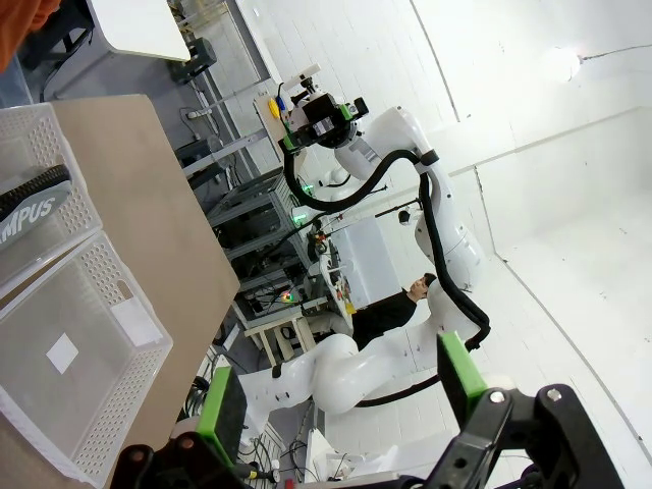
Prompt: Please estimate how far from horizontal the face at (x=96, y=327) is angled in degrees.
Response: 2 degrees.

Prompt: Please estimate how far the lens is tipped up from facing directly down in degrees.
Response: 79 degrees.

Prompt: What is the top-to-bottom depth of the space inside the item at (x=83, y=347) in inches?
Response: 2.7 inches.

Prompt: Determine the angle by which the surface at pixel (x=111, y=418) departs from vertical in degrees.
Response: 7 degrees.

